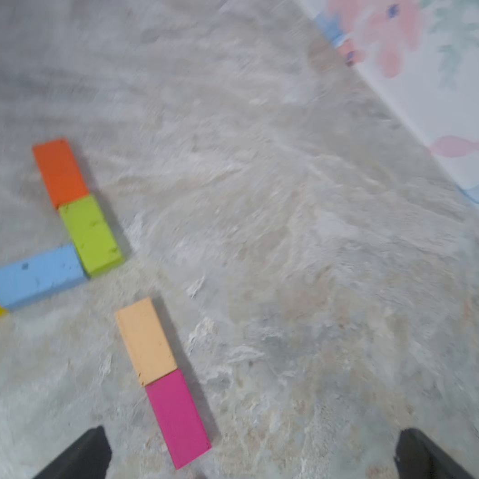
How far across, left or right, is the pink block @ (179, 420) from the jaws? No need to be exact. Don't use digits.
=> six centimetres to the left
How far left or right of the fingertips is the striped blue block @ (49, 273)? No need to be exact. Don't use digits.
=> seventeen centimetres to the left
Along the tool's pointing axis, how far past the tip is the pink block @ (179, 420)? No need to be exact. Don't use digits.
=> ten centimetres
